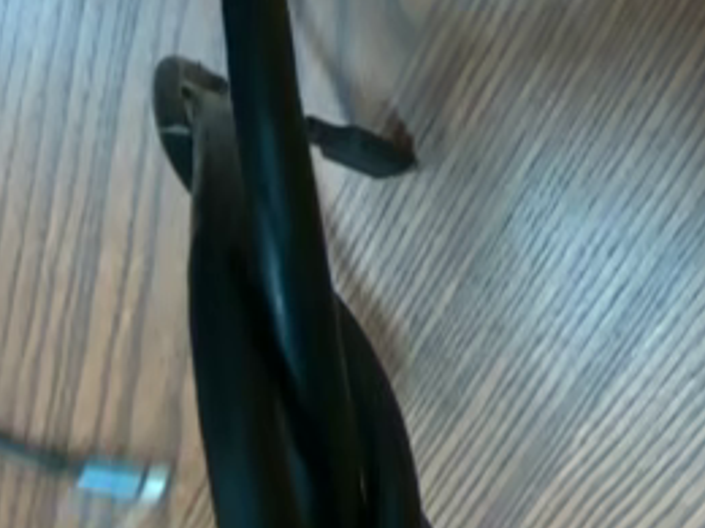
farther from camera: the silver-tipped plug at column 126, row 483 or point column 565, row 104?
silver-tipped plug at column 126, row 483

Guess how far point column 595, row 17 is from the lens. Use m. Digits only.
0.211

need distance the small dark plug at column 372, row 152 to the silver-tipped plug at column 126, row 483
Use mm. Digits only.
141

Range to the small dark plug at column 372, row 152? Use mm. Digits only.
235

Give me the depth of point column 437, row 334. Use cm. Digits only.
24.8

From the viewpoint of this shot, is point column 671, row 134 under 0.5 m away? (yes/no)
yes

